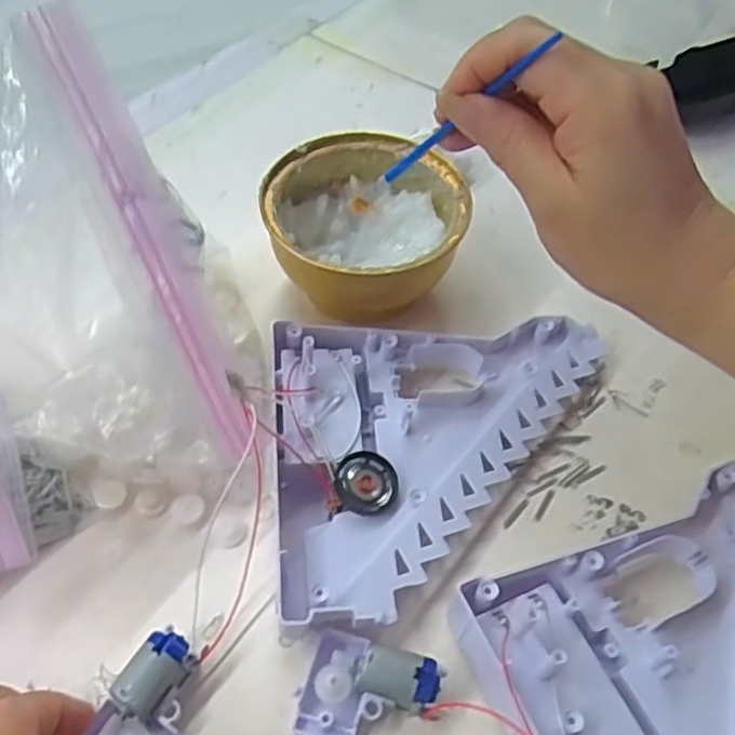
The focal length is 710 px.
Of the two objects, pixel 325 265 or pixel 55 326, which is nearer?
pixel 55 326

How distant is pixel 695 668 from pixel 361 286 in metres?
0.20

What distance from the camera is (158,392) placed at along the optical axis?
289mm

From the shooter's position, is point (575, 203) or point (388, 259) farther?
point (388, 259)

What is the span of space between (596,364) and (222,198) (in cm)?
23.2

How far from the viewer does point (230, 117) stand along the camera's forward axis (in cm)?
47.0

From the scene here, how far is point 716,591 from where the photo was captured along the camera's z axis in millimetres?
273

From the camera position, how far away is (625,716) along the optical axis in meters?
0.24

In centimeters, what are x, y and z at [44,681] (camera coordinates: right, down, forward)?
(-11.8, 11.4, 25.9)

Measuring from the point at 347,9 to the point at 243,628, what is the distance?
467 millimetres

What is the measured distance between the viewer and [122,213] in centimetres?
27.0

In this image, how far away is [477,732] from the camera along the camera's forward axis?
25.3 centimetres

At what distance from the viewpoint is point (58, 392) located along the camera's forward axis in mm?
281

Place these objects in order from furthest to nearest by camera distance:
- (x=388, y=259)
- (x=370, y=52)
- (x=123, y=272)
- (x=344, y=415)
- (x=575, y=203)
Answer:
(x=370, y=52) → (x=388, y=259) → (x=344, y=415) → (x=123, y=272) → (x=575, y=203)

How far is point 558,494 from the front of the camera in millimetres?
311

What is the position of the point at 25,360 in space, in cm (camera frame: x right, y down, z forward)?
(-13.2, -0.3, 27.4)

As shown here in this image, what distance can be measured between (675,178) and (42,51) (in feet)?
0.74

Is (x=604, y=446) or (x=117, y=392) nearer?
(x=117, y=392)

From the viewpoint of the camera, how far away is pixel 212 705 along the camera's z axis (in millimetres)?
256

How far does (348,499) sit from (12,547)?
4.83 inches

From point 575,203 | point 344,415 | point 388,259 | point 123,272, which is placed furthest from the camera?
point 388,259

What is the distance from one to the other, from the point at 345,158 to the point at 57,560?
241mm

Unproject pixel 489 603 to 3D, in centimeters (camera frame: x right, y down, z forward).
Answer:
(4.4, 8.5, 25.5)
